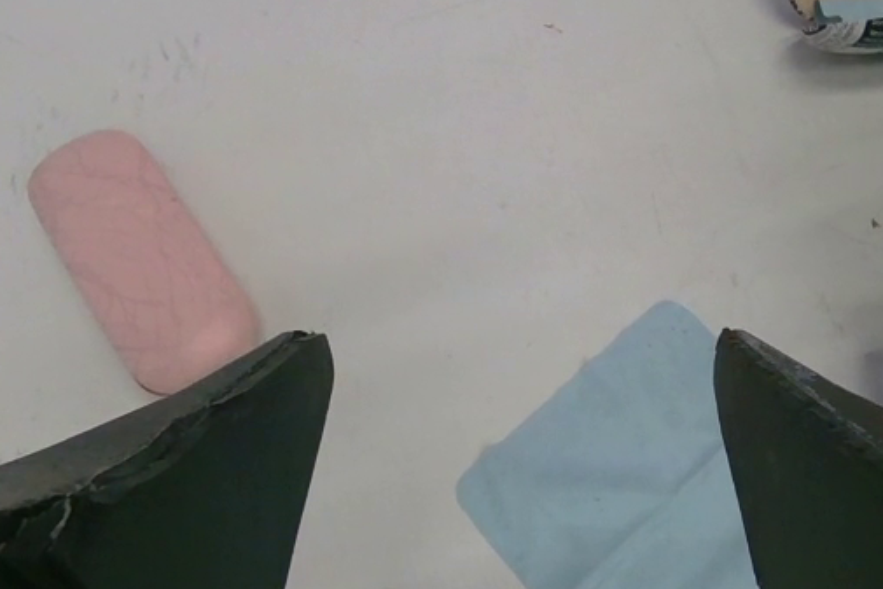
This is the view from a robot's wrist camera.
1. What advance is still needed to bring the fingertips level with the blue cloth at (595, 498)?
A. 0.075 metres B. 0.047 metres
B.
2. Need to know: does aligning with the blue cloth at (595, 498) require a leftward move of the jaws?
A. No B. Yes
A.
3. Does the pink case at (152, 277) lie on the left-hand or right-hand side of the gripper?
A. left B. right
A.
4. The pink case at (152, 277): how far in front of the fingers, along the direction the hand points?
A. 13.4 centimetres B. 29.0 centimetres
A.
